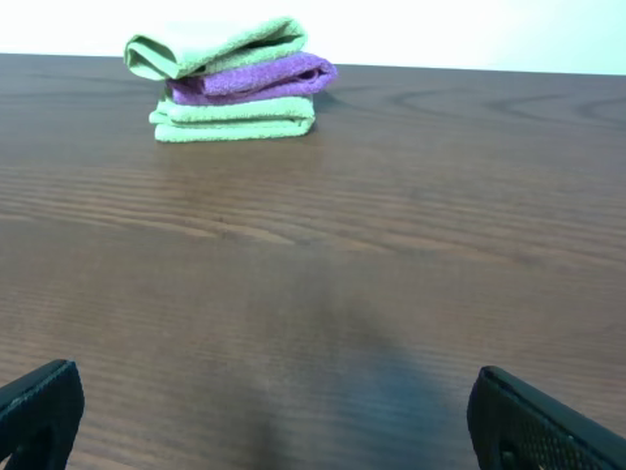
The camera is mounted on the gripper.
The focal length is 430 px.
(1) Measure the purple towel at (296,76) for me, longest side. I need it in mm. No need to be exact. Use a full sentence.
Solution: A ruler laid along the purple towel at (296,76) would read about 161 millimeters.
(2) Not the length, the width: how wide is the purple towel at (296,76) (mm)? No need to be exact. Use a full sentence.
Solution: The width across the purple towel at (296,76) works out to 32 millimeters.
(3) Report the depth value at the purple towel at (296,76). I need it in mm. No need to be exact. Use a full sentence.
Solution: The distance from the camera to the purple towel at (296,76) is 423 millimeters.
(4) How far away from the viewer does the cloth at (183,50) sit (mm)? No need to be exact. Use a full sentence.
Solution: The z-distance from the camera to the cloth at (183,50) is 352 millimeters.
